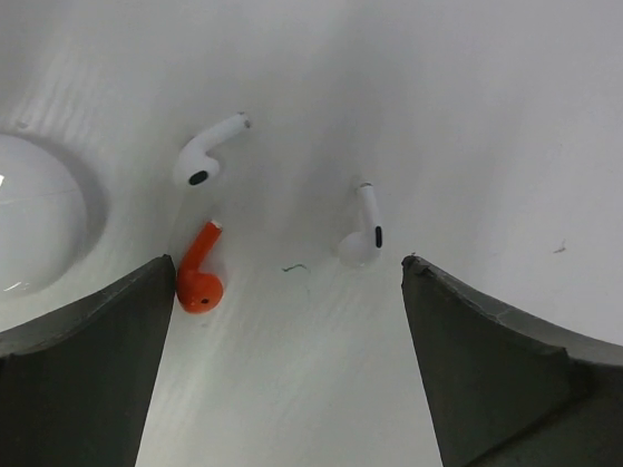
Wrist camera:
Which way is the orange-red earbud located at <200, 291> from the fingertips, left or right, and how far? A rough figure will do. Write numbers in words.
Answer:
Left three centimetres
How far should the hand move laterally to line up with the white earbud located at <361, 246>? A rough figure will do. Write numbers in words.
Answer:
Right three centimetres
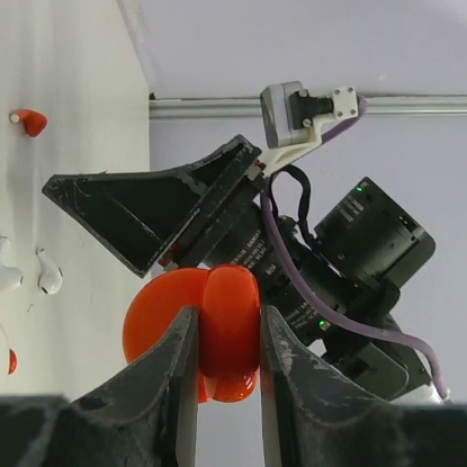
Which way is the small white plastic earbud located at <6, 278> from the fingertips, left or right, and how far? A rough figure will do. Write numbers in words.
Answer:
Left twelve centimetres
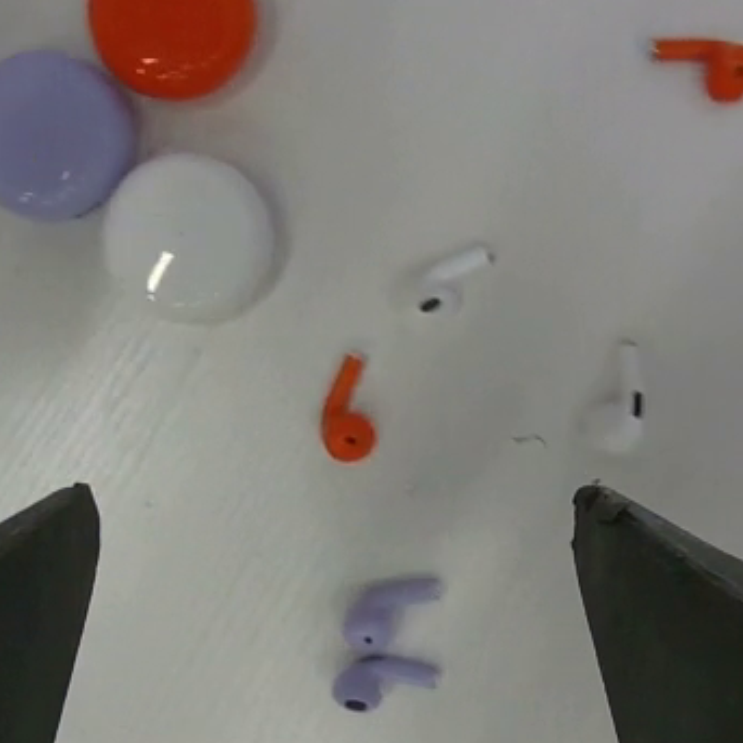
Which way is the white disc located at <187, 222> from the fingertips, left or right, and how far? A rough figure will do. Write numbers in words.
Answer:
Left four centimetres
